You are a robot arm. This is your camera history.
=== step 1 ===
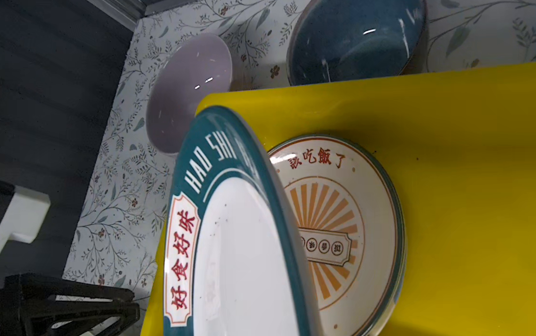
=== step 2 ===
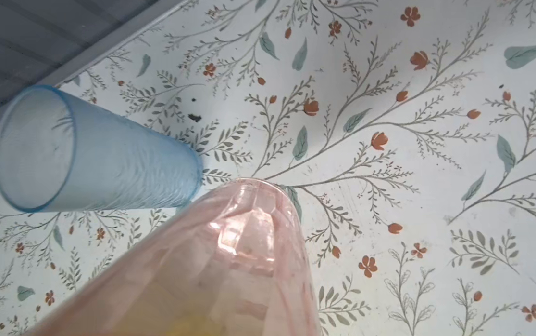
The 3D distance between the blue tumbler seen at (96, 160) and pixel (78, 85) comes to 25.9 centimeters.
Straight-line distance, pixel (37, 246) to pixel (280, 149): 34.8 centimeters.
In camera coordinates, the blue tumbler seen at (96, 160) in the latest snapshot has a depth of 25.1 centimeters.
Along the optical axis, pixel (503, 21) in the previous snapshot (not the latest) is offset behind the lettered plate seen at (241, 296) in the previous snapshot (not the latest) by 11.2 centimeters.
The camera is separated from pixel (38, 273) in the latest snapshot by 45.8 centimeters.
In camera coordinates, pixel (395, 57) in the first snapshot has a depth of 32.6 centimeters.
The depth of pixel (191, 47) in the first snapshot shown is 46.7 centimeters.
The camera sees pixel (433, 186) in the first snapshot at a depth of 26.9 centimeters.
